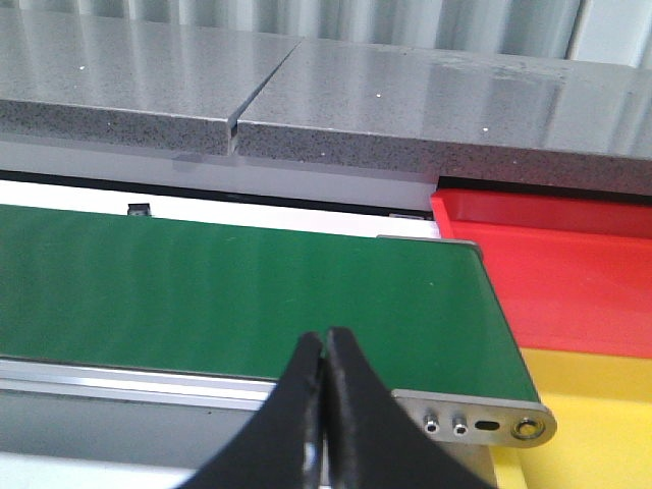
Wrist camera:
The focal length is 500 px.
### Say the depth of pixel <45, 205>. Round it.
It's about 53 centimeters away.

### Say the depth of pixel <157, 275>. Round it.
It's about 31 centimeters away.

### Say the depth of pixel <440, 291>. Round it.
It's about 32 centimeters away.

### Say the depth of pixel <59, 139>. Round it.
It's about 54 centimeters away.

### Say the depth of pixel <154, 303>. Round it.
It's about 29 centimeters away.

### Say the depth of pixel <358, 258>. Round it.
It's about 35 centimeters away.

